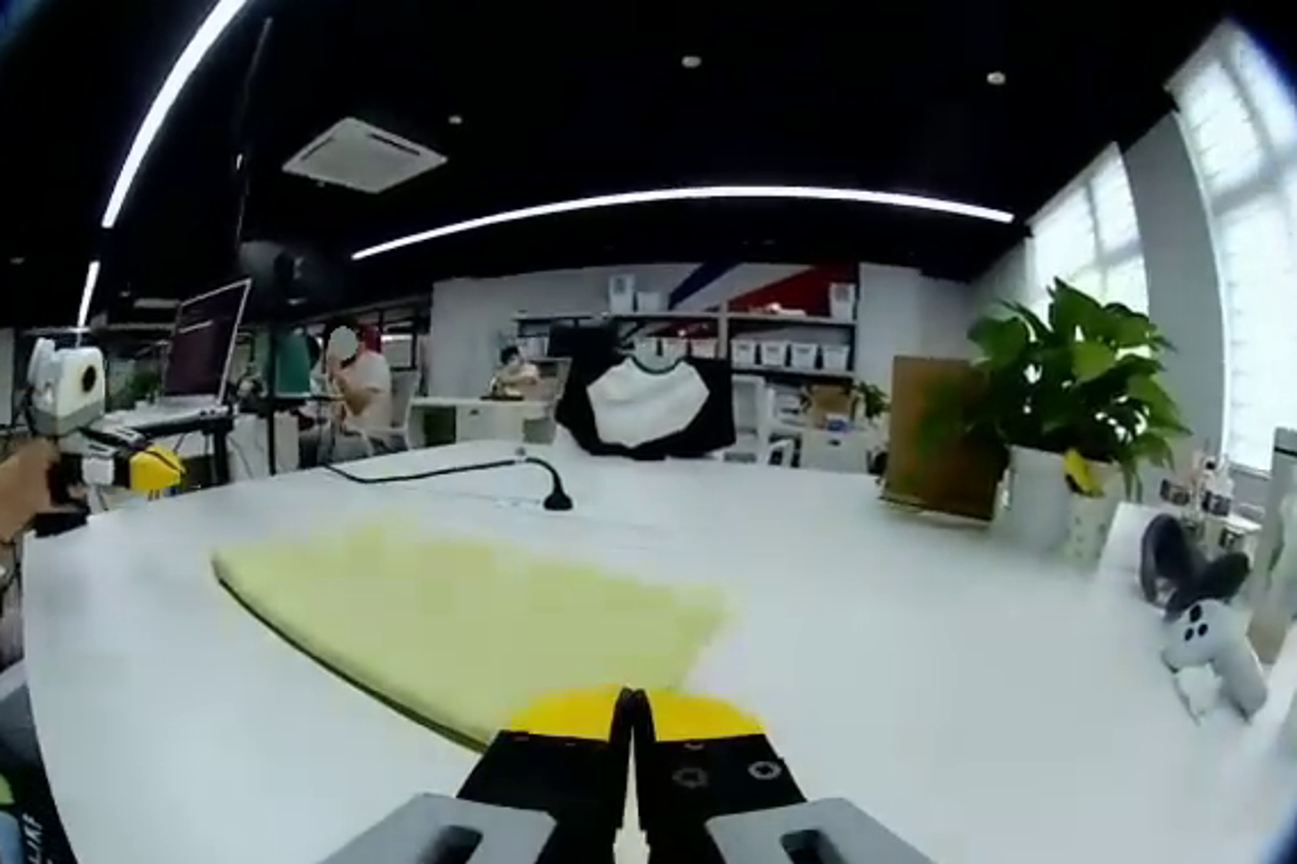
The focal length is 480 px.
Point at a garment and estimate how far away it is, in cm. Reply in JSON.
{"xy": [621, 406], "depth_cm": 124.3}
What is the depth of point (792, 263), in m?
4.694
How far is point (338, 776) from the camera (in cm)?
14.0
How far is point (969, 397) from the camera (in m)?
0.536
